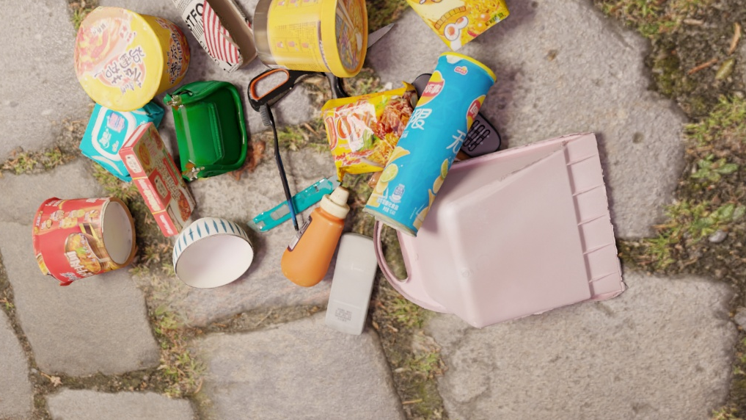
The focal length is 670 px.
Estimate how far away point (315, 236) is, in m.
0.905
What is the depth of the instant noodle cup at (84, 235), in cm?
103.5
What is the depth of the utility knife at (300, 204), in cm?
96.4
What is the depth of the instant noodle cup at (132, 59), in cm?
93.7
